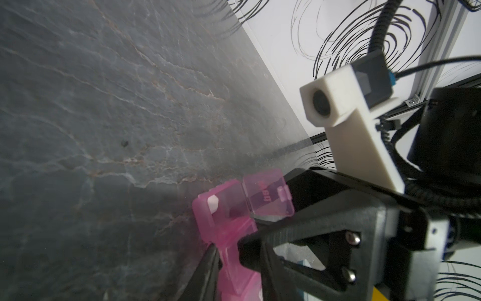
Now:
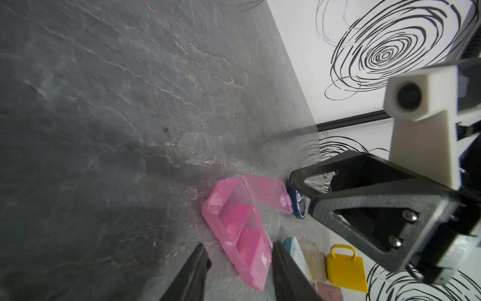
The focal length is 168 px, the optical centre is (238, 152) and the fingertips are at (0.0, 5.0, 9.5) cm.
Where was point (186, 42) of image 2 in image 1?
[152, 53]
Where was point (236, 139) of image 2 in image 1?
[221, 152]
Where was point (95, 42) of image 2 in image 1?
[22, 42]
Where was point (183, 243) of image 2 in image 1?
[154, 289]
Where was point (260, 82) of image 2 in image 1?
[244, 96]
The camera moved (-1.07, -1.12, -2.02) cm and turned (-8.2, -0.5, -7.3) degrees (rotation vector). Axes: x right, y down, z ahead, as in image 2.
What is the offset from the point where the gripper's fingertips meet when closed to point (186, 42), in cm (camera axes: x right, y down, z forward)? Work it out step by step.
Same point in image 1: (152, 53)
Lens distortion: small
Corrected for the turn = (152, 53) rotated by (8.2, 0.5, 7.3) degrees = (161, 6)
Disparity in y = 6 − 42 = -36 px
Pixels from centre = 6 − 152 = -146 px
Depth = (focal length × move down − pixels from centre × move ahead) / disparity = (168 × (-1.12) − (-146) × (-2.02)) / (-36) = (-188.16 − 294.92) / (-36) = -483.08 / (-36) = 13.4 cm
Right of the camera ≈ -4.2 cm
Down from the camera ≈ -8.3 cm
Offset = (right, down, depth) − fingertips = (-4.2, -8.3, 13.4) − (0.0, 5.0, 9.5) = (-4.2, -13.3, 3.9) cm
Between the fingers? no
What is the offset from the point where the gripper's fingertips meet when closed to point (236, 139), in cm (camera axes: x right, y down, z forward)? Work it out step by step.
Same point in image 1: (221, 152)
Lens distortion: small
Corrected for the turn = (221, 152) rotated by (8.2, 0.5, 7.3) degrees = (224, 126)
Disparity in y = 126 − 139 = -13 px
Pixels from centre = 126 − 152 = -26 px
Depth = (focal length × move down − pixels from centre × move ahead) / disparity = (168 × (-1.12) − (-26) × (-2.02)) / (-13) = (-188.16 − 52.52) / (-13) = -240.68 / (-13) = 18.5 cm
Right of the camera = (x − centre x) × depth / focal length = (236 − 238) × 18.5 / 168 = -0.2 cm
Down from the camera = (y − centre y) × depth / focal length = (139 − 152) × 18.5 / 168 = -1.4 cm
Offset = (right, down, depth) − fingertips = (-0.2, -1.4, 18.5) − (0.0, 5.0, 9.5) = (-0.2, -6.4, 9.0) cm
Between the fingers? no
